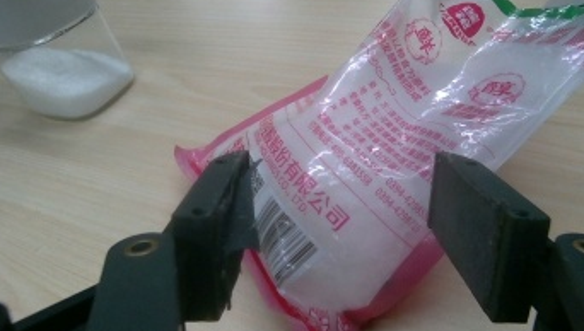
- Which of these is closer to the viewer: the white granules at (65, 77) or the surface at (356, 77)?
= surface at (356, 77)
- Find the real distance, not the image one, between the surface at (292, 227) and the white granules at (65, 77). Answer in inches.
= 9.2
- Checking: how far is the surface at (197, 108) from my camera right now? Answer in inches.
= 11.1
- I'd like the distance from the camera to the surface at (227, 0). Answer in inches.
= 16.4
